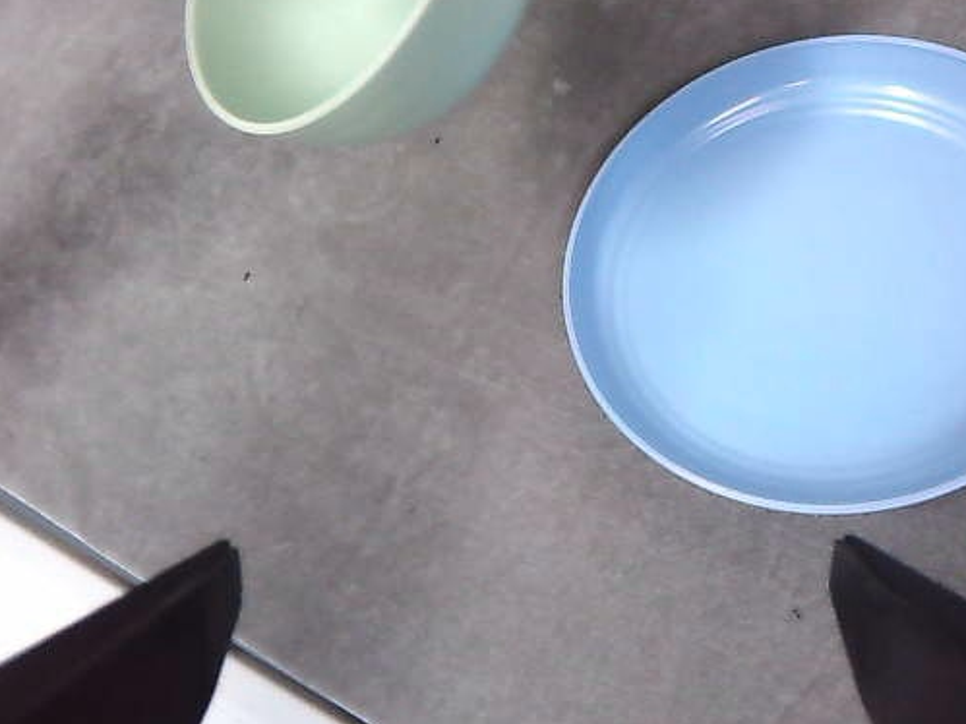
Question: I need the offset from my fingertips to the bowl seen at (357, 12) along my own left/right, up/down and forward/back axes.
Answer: 0.068 m left, 0.074 m up, 0.251 m forward.

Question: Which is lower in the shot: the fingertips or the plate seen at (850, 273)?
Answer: The fingertips.

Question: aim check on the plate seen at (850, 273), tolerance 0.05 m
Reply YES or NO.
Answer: NO.

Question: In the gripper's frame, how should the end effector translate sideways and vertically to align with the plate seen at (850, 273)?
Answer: 0.124 m right, 0.022 m down.

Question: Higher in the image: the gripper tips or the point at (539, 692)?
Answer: The gripper tips.

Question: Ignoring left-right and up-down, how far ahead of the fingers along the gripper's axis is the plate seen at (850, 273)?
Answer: ~0.231 m.

